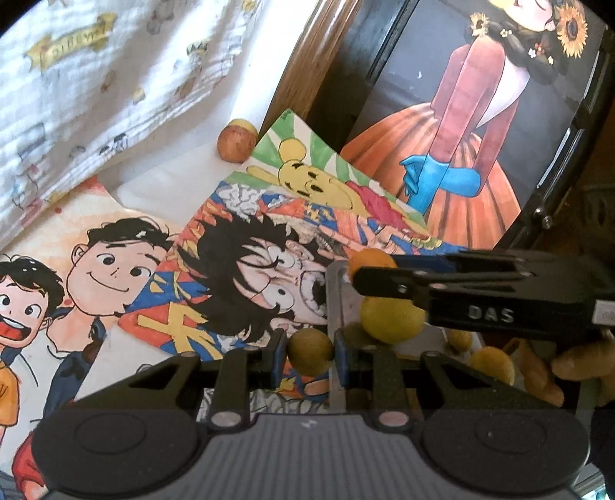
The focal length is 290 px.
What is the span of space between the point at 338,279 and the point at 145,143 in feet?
0.918

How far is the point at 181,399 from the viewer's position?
6.8 cm

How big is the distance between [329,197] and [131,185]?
1.030ft

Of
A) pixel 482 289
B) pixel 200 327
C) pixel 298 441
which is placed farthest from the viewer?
pixel 200 327

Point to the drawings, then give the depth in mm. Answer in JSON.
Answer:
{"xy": [246, 269], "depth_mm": 254}

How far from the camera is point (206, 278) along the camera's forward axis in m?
0.226

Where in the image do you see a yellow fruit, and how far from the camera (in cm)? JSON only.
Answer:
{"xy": [390, 316], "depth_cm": 22.7}

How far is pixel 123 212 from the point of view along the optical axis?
0.236m

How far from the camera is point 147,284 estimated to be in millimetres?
190

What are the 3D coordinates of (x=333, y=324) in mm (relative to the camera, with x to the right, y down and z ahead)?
(20, 47, 233)

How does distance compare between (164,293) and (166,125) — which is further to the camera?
(166,125)

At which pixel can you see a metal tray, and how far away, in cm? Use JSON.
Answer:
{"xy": [333, 292], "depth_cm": 26.6}

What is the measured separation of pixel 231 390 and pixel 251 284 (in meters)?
0.175

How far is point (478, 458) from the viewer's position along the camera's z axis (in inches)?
1.60

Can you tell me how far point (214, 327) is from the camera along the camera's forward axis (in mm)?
193

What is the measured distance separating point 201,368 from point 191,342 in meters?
0.093

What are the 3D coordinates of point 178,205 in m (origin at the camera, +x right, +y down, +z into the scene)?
(-0.144, -0.067, 0.287)

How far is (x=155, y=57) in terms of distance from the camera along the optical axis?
0.186m

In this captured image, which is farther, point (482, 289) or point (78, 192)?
point (78, 192)

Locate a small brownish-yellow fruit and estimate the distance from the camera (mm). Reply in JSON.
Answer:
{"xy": [311, 353], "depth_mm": 127}

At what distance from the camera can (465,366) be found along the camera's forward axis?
0.081 metres

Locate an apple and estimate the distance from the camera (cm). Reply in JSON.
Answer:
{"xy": [236, 145], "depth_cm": 40.8}
